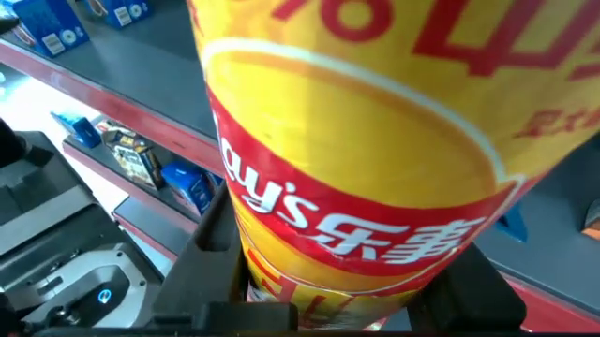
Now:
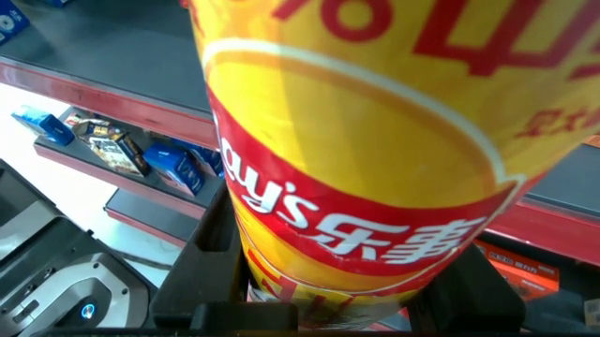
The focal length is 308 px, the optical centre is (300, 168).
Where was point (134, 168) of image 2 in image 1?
[150, 181]
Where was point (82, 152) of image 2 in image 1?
[105, 157]
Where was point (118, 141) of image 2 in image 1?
[141, 154]
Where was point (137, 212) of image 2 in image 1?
[142, 222]
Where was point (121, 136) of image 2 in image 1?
[144, 149]
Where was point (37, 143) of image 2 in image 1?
[65, 141]
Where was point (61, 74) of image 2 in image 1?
[105, 88]
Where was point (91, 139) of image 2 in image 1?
[116, 147]
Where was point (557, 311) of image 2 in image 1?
out of view
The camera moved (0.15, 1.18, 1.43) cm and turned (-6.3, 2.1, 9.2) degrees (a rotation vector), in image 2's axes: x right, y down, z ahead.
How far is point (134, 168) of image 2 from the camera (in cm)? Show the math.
Same point in image 1: (150, 181)
Lens distortion: small
Corrected for the turn = (150, 181) rotated by (6.3, -2.1, -9.2) degrees = (138, 172)
Disparity in x = 138 - 134 = 4 px, too small to triangulate
Depth ≈ 79.1 cm
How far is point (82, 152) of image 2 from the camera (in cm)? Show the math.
Same point in image 1: (105, 157)
Lens distortion: small
Corrected for the turn = (105, 157) rotated by (6.3, -2.1, -9.2) degrees = (86, 156)
Disparity in x = 86 - 82 = 4 px, too small to triangulate
Depth ≈ 89.8 cm
